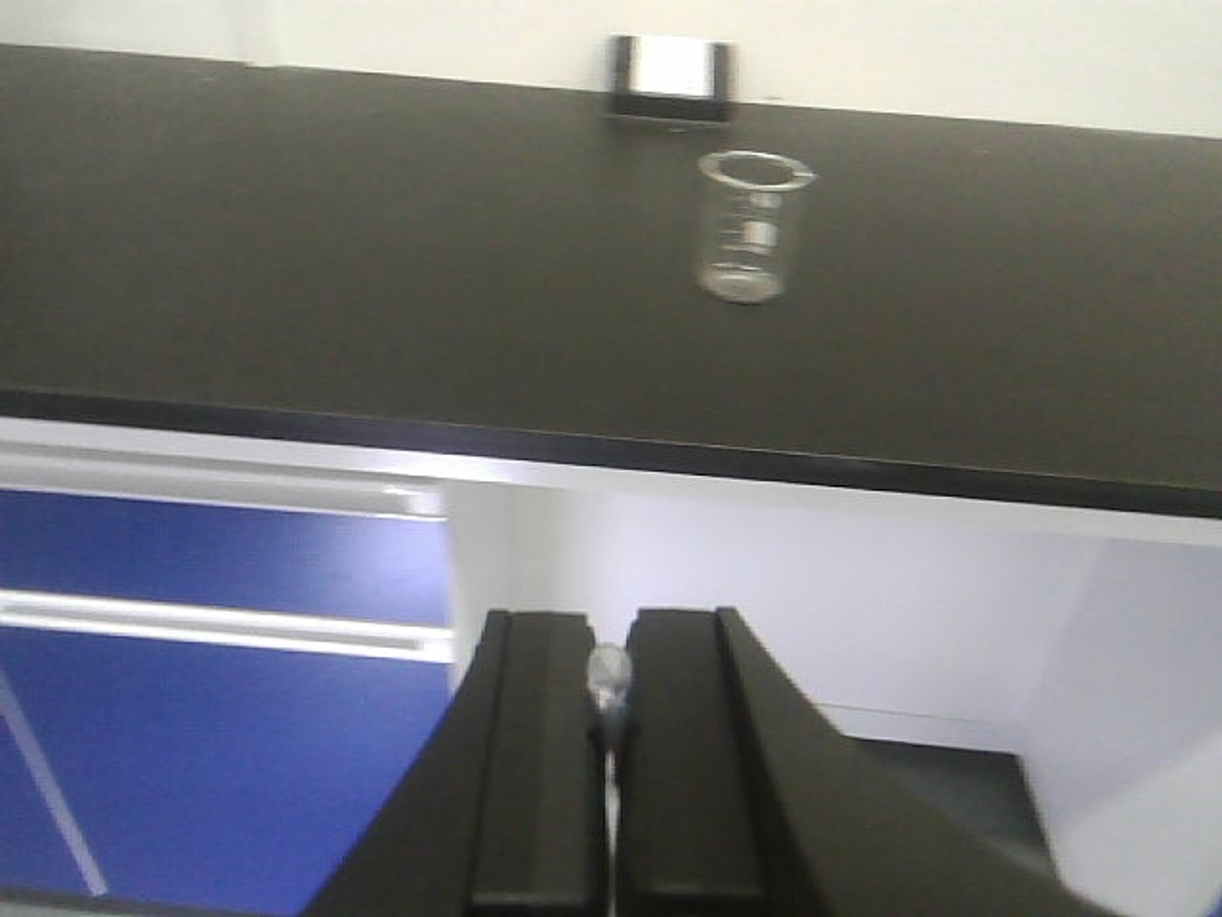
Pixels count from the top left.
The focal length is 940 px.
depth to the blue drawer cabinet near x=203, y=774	83.7 centimeters
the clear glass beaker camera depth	68.8 centimeters
